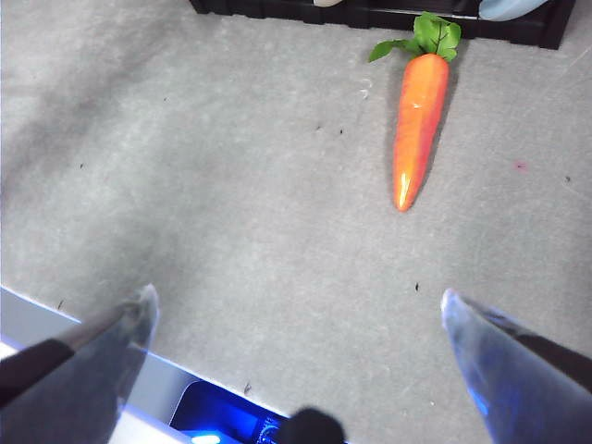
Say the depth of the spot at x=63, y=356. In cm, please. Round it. 9
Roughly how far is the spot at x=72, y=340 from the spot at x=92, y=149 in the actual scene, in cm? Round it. 44
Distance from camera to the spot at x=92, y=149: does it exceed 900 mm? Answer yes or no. no
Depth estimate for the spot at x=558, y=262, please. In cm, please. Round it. 32
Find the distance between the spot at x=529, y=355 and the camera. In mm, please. 94
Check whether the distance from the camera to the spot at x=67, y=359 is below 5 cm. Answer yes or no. no
